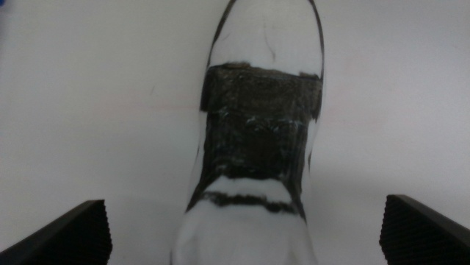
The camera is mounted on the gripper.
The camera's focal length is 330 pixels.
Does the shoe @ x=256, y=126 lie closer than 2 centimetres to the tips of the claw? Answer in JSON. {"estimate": false}
